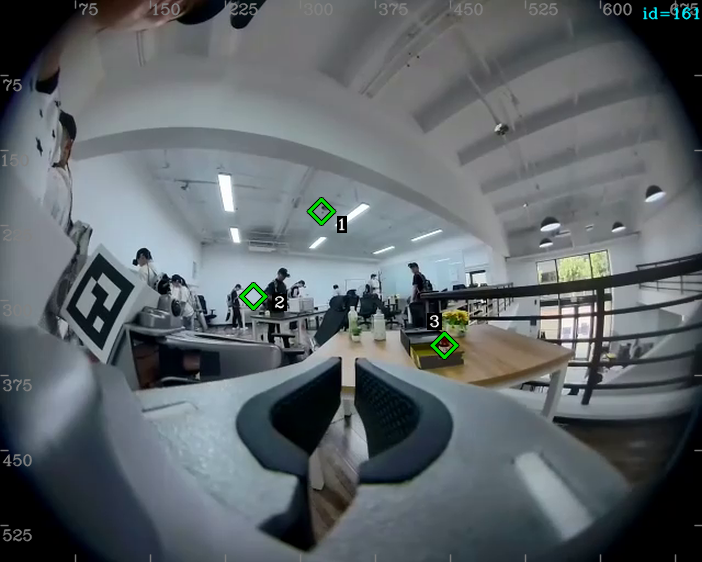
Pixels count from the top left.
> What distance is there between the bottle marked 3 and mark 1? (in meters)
Around 4.74 metres, point to point.
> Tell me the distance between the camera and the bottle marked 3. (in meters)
The depth is 0.62 metres.
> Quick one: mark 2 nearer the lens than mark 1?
No
